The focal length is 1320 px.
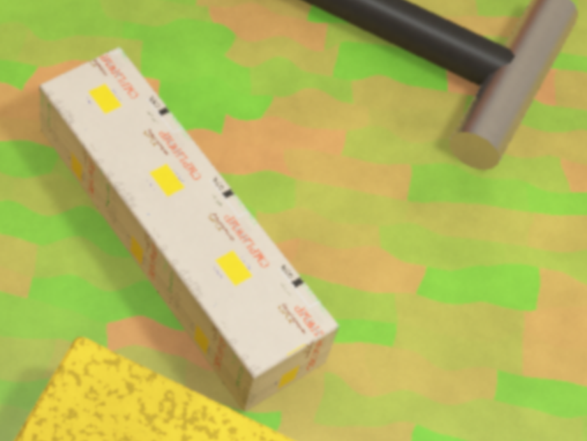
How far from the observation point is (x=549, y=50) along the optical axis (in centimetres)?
70.7

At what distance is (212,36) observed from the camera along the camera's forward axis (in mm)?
711

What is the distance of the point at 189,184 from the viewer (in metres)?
0.61

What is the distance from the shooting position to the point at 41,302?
2.021 feet

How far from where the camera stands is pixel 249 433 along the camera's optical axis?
0.56 m

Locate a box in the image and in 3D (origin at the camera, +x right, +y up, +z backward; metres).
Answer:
[185, 228], at (-0.049, -0.004, -0.602)

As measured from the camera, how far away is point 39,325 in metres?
0.61

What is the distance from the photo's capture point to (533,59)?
69.9cm

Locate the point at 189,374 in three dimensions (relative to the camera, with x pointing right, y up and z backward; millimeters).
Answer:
(-48, -71, -609)

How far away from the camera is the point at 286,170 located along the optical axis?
0.67m
